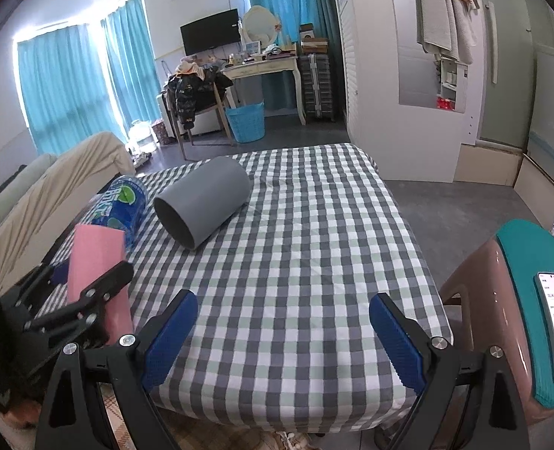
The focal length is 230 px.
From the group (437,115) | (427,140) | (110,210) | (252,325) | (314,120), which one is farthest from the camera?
(314,120)

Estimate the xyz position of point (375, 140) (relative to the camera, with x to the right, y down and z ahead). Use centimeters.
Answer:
(48.8, -42.5, 102.6)

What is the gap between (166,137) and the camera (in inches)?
99.36

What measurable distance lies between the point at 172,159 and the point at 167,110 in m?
0.786

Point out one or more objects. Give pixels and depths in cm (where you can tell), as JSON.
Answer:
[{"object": "teal stool", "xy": [524, 314]}, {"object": "checked cloth", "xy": [304, 247], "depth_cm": 22.3}]

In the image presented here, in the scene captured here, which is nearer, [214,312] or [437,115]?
[214,312]

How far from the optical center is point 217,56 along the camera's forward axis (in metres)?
2.083

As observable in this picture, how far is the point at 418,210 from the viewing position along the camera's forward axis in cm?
95.9

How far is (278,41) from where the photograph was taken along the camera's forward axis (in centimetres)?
183.7

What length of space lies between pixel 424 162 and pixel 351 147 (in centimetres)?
96.5

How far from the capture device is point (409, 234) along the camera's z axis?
0.211 m

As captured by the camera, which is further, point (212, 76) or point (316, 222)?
point (212, 76)

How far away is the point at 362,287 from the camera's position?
7.03 inches

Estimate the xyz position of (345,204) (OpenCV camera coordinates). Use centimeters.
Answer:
(7.9, -2.4, 26.1)

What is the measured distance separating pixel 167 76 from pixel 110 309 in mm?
3255

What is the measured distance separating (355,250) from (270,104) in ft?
8.504

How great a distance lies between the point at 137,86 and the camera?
2.488 meters

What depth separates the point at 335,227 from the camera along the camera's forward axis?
0.774 feet
